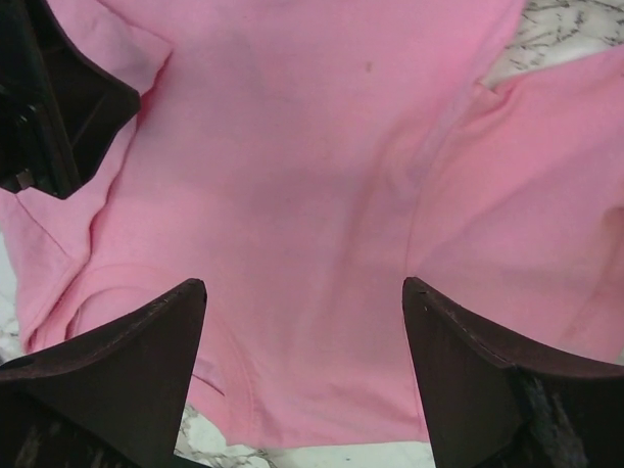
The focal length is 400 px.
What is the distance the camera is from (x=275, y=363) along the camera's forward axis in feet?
0.897

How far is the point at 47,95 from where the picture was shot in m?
0.155

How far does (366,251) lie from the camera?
0.787 ft

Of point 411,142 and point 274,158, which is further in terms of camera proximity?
point 274,158

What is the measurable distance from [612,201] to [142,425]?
22.4 centimetres

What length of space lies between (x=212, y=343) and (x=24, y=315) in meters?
0.164

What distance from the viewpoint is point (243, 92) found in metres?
0.252

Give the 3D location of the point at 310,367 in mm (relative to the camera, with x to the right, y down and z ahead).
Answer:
(-1, 88, 265)

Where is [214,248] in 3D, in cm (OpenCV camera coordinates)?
(-6.6, 1.0, 27.5)

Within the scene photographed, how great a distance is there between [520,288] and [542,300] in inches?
0.51

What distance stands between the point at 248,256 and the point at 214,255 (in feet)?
0.085

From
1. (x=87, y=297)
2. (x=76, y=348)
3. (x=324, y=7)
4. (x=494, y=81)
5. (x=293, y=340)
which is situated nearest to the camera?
(x=76, y=348)

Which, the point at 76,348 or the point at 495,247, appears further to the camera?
the point at 495,247

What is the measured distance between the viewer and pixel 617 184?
0.636ft

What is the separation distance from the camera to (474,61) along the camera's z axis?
203 millimetres

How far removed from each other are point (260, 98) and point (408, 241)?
125 mm

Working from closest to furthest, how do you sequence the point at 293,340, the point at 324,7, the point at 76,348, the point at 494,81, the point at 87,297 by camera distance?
1. the point at 76,348
2. the point at 494,81
3. the point at 324,7
4. the point at 293,340
5. the point at 87,297

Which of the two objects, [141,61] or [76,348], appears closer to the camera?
[76,348]

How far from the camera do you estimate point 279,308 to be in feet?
0.870

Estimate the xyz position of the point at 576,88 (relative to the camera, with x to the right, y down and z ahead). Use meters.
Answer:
(0.131, -0.072, 0.194)

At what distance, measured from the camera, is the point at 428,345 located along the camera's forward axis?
0.373ft

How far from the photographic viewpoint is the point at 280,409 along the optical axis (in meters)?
0.277

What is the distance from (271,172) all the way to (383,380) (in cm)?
14.8
